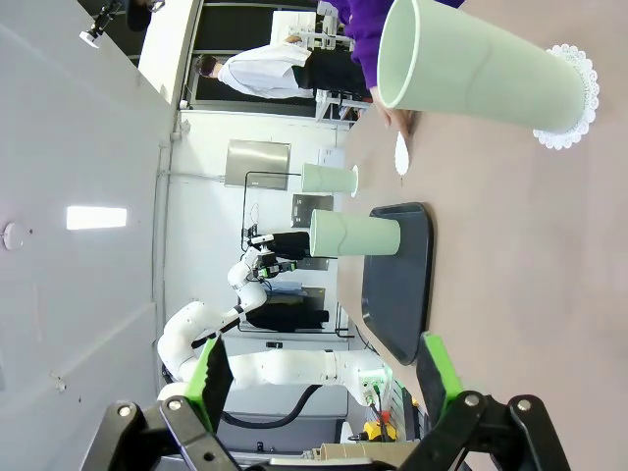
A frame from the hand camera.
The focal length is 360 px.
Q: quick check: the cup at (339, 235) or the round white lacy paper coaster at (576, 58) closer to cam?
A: the round white lacy paper coaster
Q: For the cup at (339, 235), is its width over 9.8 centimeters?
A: no
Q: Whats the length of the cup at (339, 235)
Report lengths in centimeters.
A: ~16.4 centimeters
